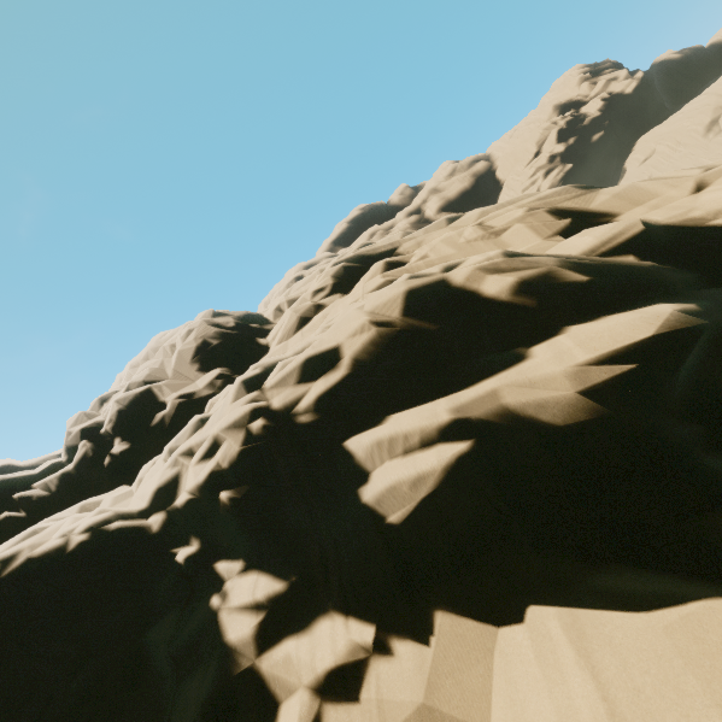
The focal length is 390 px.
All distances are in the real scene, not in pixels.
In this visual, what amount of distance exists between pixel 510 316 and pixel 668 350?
8.01 ft

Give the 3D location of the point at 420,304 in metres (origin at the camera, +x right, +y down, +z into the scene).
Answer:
(1.22, -1.18, 8.01)

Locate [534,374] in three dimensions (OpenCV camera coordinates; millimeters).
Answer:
(2619, 196, 5875)

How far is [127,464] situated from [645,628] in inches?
600

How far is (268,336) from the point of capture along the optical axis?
1704cm

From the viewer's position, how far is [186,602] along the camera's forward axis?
813cm

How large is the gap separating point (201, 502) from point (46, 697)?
14.8ft

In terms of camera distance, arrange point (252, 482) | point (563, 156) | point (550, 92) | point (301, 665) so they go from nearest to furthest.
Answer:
point (301, 665), point (252, 482), point (563, 156), point (550, 92)

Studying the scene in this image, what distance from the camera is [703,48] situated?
71393mm

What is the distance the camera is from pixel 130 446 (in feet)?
46.6

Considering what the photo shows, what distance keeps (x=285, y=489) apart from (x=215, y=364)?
1050 centimetres

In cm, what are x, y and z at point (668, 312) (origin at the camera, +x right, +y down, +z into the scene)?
(421, -67, 533)

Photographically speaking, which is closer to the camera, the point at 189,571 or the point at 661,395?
the point at 661,395

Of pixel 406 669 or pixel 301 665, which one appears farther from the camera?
pixel 301 665

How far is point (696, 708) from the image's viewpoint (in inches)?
135

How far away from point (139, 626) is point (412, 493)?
7.38m

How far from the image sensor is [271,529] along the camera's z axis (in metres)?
7.77

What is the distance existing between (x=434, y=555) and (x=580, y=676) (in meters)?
2.16

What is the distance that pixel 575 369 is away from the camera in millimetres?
5558

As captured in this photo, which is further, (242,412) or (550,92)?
(550,92)

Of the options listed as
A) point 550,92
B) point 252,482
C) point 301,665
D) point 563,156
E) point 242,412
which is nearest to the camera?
point 301,665

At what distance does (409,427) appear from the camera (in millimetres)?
6217

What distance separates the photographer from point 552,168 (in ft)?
196
